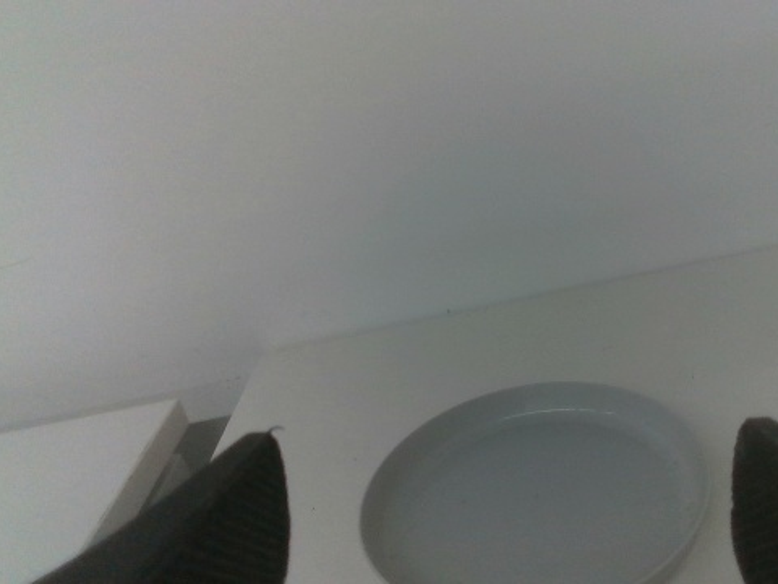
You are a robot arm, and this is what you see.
lateral/vertical alignment correction for the grey bowl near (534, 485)
Use inches. No need to be exact.
Answer: 1 right; 7 down
How much approach distance remains between the fingertips and the grey bowl? Use inches. No need to be exact.
Answer: 10
